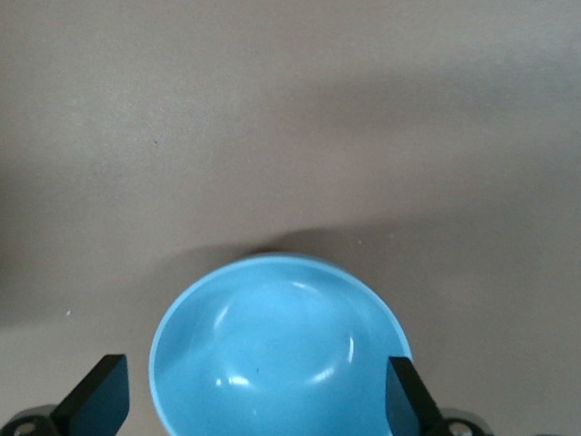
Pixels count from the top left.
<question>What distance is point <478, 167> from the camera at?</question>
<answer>The z-distance from the camera to point <478, 167> is 24.9 cm.</answer>
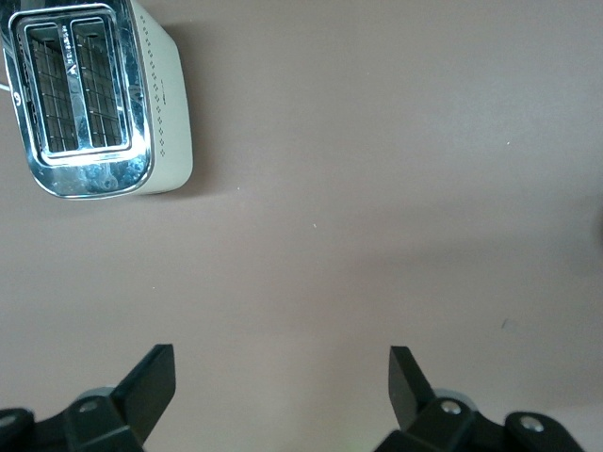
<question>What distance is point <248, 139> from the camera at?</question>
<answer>The z-distance from the camera to point <248, 139> is 59.1 cm.</answer>
